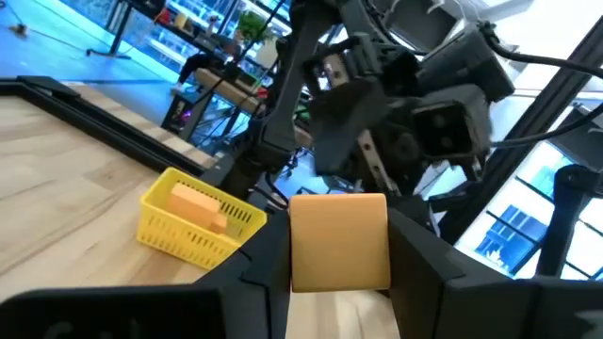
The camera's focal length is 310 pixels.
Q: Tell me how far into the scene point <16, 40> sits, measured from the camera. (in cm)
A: 264.8 centimeters
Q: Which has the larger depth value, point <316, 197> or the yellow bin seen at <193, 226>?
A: the yellow bin seen at <193, 226>
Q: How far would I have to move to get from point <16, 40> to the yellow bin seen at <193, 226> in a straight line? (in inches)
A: 139.4 inches
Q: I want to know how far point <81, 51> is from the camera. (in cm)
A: 333.4 centimeters
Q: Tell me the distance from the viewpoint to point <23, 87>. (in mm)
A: 464 millimeters
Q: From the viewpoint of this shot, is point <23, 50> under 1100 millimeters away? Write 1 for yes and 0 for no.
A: 0
